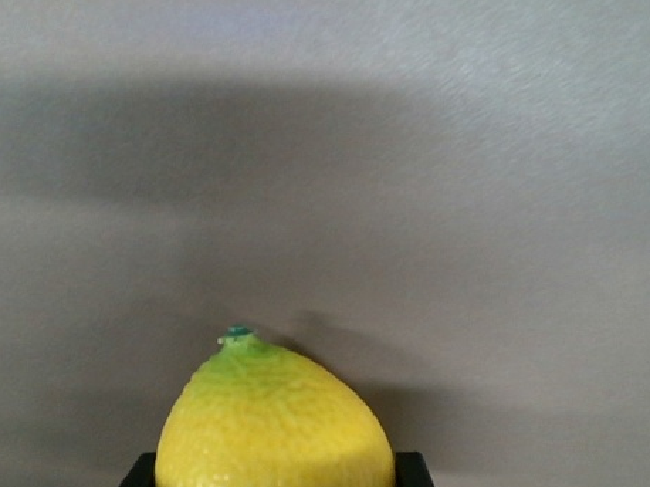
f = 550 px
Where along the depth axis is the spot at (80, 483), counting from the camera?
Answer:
173 millimeters
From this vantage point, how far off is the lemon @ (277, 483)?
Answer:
115 millimeters
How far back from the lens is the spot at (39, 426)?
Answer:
168 millimeters
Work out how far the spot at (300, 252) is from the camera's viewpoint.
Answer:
150 millimeters
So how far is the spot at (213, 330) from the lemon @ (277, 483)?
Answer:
54 millimeters
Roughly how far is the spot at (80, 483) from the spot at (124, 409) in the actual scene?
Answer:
34 millimeters
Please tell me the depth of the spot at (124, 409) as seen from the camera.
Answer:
165 millimeters
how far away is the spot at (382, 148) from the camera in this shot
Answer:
142 millimeters
